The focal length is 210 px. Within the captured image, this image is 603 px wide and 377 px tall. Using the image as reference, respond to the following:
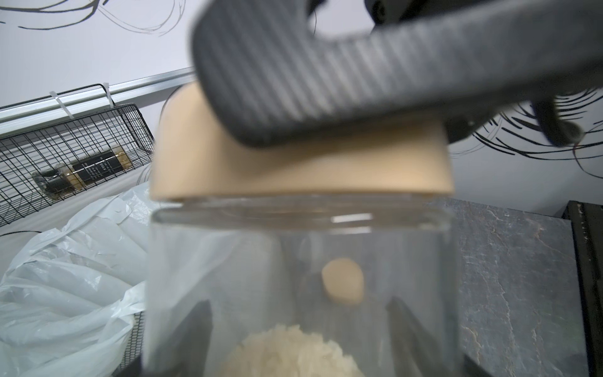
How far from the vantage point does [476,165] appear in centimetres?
53.3

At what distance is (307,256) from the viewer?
69 mm

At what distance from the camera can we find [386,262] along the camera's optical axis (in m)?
0.076

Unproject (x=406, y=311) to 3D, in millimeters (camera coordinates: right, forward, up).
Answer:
(39, 77, -41)

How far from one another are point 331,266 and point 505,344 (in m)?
0.401

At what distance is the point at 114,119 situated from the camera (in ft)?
1.404

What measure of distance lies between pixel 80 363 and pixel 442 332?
37.4 centimetres

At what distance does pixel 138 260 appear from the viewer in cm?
30.3

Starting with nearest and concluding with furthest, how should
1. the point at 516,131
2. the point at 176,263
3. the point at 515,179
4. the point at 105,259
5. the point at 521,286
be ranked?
1. the point at 176,263
2. the point at 105,259
3. the point at 521,286
4. the point at 516,131
5. the point at 515,179

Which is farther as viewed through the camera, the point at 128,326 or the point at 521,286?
the point at 521,286

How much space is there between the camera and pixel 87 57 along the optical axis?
1.328ft

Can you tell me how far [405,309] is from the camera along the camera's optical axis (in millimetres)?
77

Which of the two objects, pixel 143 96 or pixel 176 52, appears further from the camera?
pixel 176 52

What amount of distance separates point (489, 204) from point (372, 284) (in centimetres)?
67.4

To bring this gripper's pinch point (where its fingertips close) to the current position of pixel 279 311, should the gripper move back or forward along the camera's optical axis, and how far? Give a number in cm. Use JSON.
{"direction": "back", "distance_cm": 2.9}

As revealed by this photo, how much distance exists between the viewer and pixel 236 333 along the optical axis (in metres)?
0.067

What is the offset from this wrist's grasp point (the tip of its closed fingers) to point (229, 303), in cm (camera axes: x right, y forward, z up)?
(-2.4, -2.4, 1.4)

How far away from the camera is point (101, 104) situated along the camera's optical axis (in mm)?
407

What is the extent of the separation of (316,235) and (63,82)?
582 millimetres

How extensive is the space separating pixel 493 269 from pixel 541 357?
13.1 centimetres

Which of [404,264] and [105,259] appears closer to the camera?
[404,264]

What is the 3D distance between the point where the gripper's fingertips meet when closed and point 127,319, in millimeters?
113

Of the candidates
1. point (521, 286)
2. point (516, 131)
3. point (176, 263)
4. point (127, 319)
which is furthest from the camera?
point (516, 131)

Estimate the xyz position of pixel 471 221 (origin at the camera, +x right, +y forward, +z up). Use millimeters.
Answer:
(391, 475, -65)

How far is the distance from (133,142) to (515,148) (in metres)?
0.847

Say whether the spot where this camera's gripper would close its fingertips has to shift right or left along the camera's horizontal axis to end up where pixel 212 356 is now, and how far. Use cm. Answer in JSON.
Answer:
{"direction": "left", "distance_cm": 2.7}

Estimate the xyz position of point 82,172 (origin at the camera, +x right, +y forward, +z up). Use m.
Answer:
(-0.319, 0.308, 0.025)
